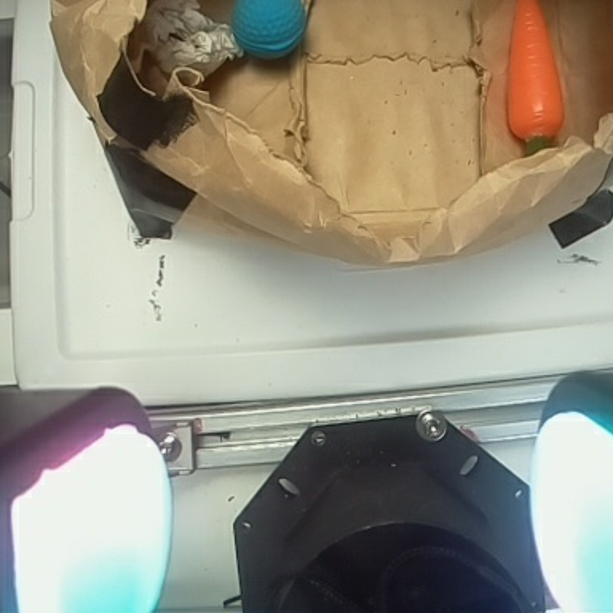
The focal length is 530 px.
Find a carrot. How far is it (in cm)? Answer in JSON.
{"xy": [533, 82], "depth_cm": 28.6}
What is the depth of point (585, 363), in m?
0.30
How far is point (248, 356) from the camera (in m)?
0.29
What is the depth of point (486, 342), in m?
0.30
